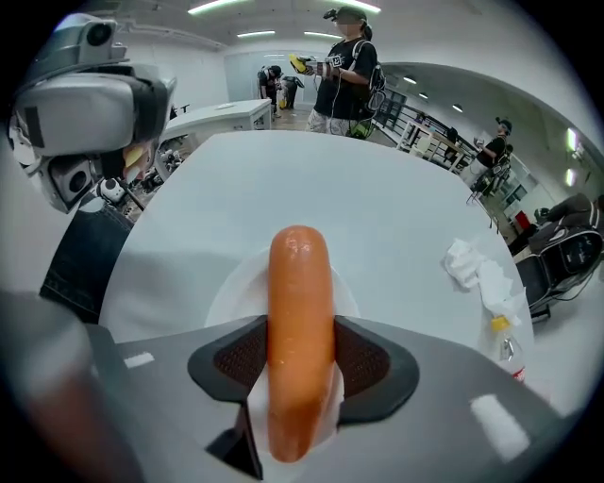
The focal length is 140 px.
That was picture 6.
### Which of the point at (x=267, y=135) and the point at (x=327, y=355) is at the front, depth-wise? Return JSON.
{"estimate": "point at (x=327, y=355)"}

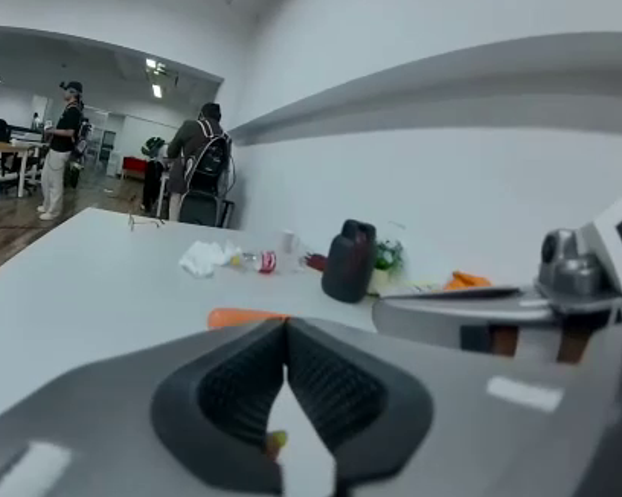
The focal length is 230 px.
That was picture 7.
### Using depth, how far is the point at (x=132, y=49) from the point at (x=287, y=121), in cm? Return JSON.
{"estimate_cm": 201.8}

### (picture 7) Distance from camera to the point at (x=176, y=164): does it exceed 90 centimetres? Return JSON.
{"estimate": true}

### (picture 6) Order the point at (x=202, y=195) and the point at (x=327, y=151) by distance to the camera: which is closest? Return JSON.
{"estimate": "point at (x=202, y=195)"}

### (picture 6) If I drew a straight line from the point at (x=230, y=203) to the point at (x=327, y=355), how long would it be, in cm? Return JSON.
{"estimate_cm": 20.1}

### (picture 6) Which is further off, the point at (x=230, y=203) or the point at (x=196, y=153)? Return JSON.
{"estimate": "point at (x=196, y=153)"}

